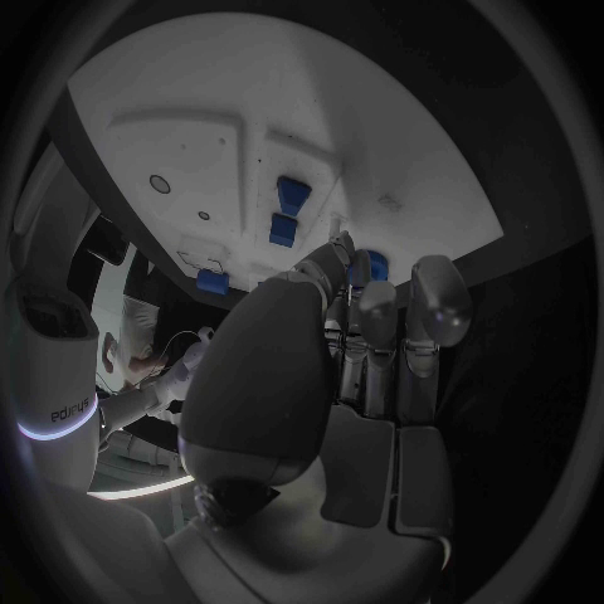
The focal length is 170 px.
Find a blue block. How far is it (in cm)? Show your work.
Location: (292, 194)
Endpoints: (278, 192), (304, 202)
Span in pixels = sqrt((304 - 278)**2 + (202 - 192)**2) = 28 px
Real span ~ 1.8 cm
Depth = focal length * real span / span in pixels = 170 * 1.8 / 28 = 10.9 cm
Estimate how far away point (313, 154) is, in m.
0.09
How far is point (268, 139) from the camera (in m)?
0.08
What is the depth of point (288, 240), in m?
0.14
